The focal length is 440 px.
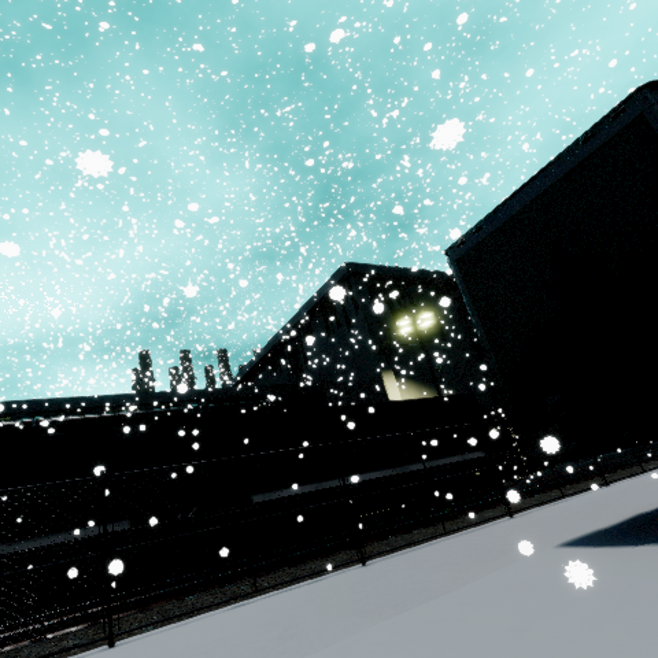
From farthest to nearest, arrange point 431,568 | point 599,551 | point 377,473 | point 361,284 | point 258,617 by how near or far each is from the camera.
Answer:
1. point 361,284
2. point 377,473
3. point 431,568
4. point 258,617
5. point 599,551

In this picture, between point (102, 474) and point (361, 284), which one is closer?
point (102, 474)

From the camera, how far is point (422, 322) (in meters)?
26.5

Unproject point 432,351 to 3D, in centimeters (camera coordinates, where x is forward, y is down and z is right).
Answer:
(3169, 174, 711)

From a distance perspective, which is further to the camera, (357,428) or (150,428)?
(357,428)

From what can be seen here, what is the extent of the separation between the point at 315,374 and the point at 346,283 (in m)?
8.22

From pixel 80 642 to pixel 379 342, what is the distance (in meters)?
24.3

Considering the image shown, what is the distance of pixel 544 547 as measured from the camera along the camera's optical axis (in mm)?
7667

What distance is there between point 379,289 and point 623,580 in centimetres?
2888

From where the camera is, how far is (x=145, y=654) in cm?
449

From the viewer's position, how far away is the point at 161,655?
14.0 ft

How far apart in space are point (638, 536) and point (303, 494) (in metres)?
9.84

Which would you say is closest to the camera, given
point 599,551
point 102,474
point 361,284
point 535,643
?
point 535,643

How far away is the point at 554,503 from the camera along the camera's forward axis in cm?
1105

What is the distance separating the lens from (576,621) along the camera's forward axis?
8.54ft

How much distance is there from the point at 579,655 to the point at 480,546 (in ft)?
22.6

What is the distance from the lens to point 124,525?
10.3m

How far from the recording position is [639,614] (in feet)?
8.30

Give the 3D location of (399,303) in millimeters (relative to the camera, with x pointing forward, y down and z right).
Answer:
(32087, -1671, 4871)

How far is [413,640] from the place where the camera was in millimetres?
2805

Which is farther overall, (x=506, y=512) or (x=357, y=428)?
(x=357, y=428)

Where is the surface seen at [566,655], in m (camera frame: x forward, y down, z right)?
(2.16, 1.58, 1.13)

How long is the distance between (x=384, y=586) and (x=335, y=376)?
2639 centimetres
